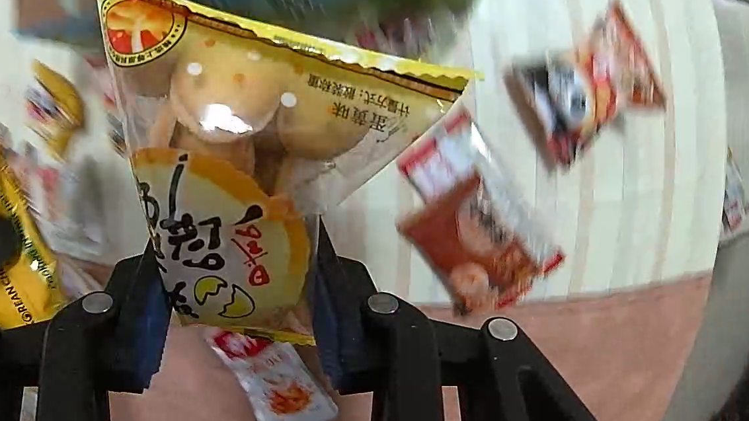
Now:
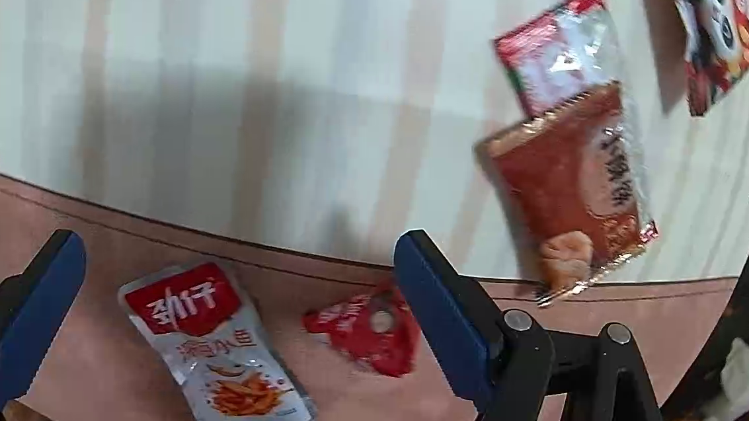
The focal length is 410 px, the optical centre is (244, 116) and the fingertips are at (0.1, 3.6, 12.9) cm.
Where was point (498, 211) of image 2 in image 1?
[421, 261]
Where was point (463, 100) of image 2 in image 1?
[383, 200]
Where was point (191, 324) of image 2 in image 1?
[251, 349]
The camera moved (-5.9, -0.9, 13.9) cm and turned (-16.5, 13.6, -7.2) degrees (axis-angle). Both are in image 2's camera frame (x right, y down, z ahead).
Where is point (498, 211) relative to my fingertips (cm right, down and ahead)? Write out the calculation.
Match in image 1: (421, 261)
Lens distortion: too large to triangulate
Depth by eye ~ 14.1 cm
Right of the camera ~ 10.4 cm
Down from the camera ~ 3.9 cm
Offset = (right, down, depth) - fingertips = (10.4, 3.9, 14.1) - (0.1, 3.6, 12.9) = (10.3, 0.3, 1.2) cm
Is that point where the fingertips would close? no
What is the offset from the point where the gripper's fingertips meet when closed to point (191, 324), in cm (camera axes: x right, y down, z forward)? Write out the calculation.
Match in image 1: (251, 349)
Lens distortion: too large to triangulate
Depth by eye ~ 17.8 cm
Right of the camera ~ -2.6 cm
Down from the camera ~ 10.0 cm
Offset = (right, down, depth) - fingertips = (-2.6, 10.0, 17.8) - (0.1, 3.6, 12.9) = (-2.7, 6.4, 4.9) cm
Is that point where the fingertips would close? no
